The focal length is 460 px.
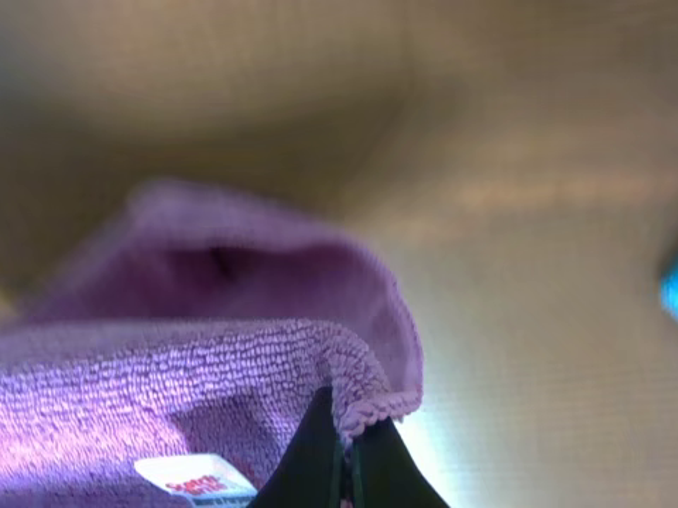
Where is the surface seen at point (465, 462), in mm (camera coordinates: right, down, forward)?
(70, 115, 252)

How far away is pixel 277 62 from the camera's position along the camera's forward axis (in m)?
0.238

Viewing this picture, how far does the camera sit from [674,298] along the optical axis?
214 mm

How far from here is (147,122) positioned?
0.833 feet

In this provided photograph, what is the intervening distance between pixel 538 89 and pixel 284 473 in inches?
8.65

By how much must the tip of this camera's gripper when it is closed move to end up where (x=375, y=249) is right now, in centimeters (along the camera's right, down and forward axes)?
(1.9, -3.7, 14.9)

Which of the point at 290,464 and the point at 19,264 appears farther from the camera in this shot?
the point at 19,264

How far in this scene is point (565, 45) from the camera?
0.708ft

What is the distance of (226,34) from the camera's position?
240 mm

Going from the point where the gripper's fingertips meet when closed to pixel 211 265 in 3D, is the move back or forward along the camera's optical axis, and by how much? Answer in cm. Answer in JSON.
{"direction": "forward", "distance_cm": 13.9}

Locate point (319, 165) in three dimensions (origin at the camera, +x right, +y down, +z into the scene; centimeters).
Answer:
(-1.0, -4.7, 24.2)

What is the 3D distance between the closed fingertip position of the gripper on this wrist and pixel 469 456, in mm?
189

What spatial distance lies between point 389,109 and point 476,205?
0.217ft

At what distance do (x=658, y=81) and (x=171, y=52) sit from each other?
0.244 meters

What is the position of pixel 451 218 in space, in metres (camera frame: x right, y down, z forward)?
(0.058, -0.019, 0.235)

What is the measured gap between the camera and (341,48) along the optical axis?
232 mm

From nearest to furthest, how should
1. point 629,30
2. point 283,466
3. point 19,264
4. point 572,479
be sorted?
point 283,466
point 629,30
point 572,479
point 19,264

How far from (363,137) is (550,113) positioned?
92mm

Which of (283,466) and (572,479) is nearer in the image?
(283,466)

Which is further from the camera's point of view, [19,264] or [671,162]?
[19,264]

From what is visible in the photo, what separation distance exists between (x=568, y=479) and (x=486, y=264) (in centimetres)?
12.5

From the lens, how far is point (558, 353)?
236 millimetres

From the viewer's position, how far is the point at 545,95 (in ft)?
0.722

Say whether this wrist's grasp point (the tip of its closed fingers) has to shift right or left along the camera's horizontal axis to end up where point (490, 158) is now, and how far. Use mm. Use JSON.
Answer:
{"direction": "right", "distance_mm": 76}

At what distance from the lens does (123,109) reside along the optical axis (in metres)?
0.255

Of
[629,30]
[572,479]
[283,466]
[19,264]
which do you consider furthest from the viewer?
[19,264]

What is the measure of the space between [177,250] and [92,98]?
104 millimetres
